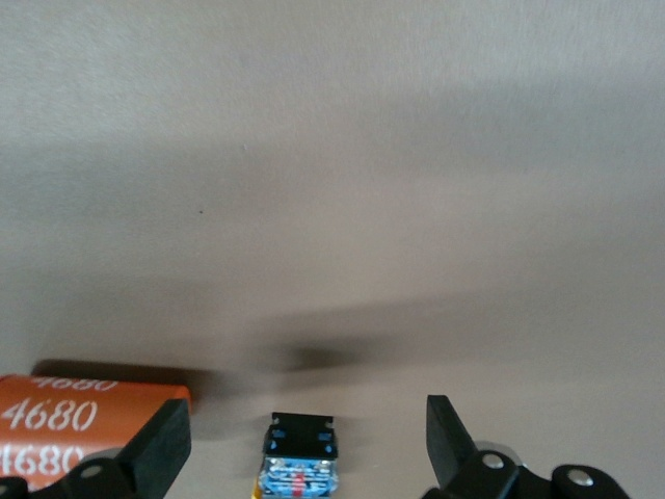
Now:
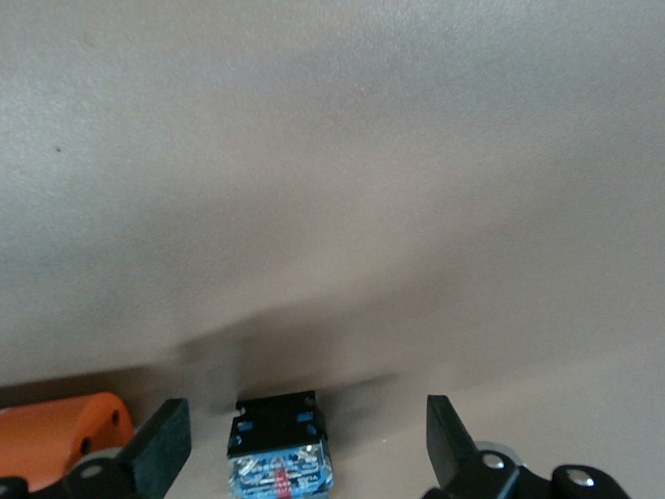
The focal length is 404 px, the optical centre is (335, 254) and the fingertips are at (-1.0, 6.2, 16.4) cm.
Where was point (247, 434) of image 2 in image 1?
[280, 440]
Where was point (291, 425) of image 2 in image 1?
[313, 441]
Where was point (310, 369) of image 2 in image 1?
[334, 400]
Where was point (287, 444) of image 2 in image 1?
[309, 455]
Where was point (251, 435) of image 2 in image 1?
[283, 442]
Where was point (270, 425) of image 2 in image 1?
[297, 438]
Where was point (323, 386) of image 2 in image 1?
[340, 414]
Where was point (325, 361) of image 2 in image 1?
[345, 394]
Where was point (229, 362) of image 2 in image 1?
[275, 381]
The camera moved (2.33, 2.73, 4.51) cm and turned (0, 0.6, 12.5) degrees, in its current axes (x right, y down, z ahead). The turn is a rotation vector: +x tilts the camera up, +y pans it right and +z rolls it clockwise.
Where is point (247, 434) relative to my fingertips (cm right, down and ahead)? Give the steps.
Same point in image 1: (280, 440)
Lens distortion: small
Without the rotation = (280, 440) rotated by (0, -0.6, -12.5) degrees = (317, 448)
Disparity in x = 317 − 247 = 70 px
Pixels from centre = 317 − 335 = -18 px
Depth = (focal length × move right − pixels from centre × move ahead) / disparity = (404 × 2.33 − (-18) × 4.51) / 70 = (941.32 − (-81.18)) / 70 = 1022.5 / 70 = 14.6 cm
Right of the camera = (x − centre x) × depth / focal length = (247 − 335) × 14.6 / 404 = -3.2 cm
Down from the camera = (y − centre y) × depth / focal length = (434 − 254) × 14.6 / 404 = 6.5 cm
From the fingertips = (right, down, depth) − fingertips = (-3.2, 6.5, 14.6) − (-1.0, 6.2, 16.4) = (-2.2, 0.3, -1.8) cm
If I closed now, would that point be between the fingertips? maybe
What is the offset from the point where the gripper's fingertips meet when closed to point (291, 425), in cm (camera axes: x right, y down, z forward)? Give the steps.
Same point in image 1: (313, 441)
Lens distortion: small
Without the rotation = (313, 441) rotated by (0, -0.6, -12.5) degrees = (350, 442)
Disparity in x = 350 − 291 = 59 px
Pixels from centre = 350 − 335 = 15 px
Depth = (focal length × move right − pixels from centre × move ahead) / disparity = (404 × 2.33 − 15 × 4.51) / 59 = (941.32 − 67.65) / 59 = 873.67 / 59 = 14.8 cm
Right of the camera = (x − centre x) × depth / focal length = (291 − 335) × 14.8 / 404 = -1.6 cm
Down from the camera = (y − centre y) × depth / focal length = (425 − 254) × 14.8 / 404 = 6.3 cm
From the fingertips = (right, down, depth) − fingertips = (-1.6, 6.3, 14.8) − (-1.0, 6.2, 16.4) = (-0.6, 0.1, -1.6) cm
If I closed now, would that point be between the fingertips? yes
